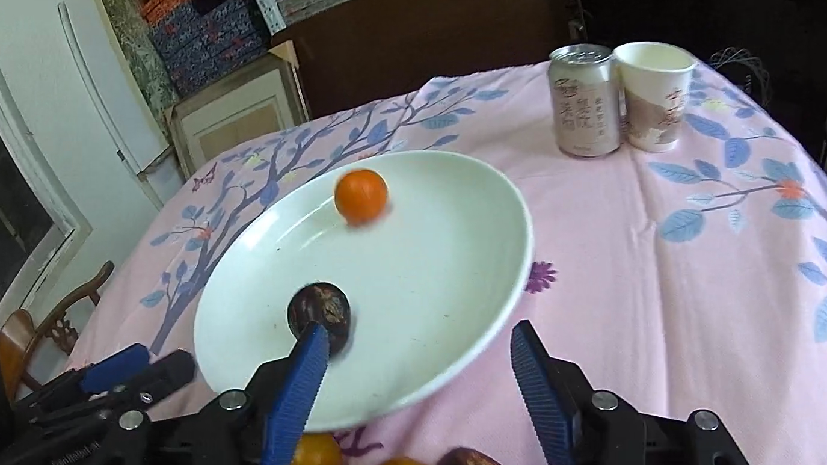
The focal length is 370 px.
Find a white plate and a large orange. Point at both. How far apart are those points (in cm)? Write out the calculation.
White plate: pixel (430, 278), depth ~ 25.5 cm
Large orange: pixel (359, 191), depth ~ 30.1 cm
Gap across the image ~ 8.7 cm
Depth gap = 30.1 - 25.5 = 4.6 cm
Distance = sqrt(gap across the image**2 + depth gap**2) = sqrt(8.7**2 + 4.6**2) = 9.8 cm
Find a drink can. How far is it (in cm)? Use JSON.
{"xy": [584, 88], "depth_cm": 26.2}
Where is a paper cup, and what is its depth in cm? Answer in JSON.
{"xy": [654, 72], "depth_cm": 22.5}
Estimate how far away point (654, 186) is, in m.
0.250
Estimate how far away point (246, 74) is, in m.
1.081
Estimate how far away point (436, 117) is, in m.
0.441
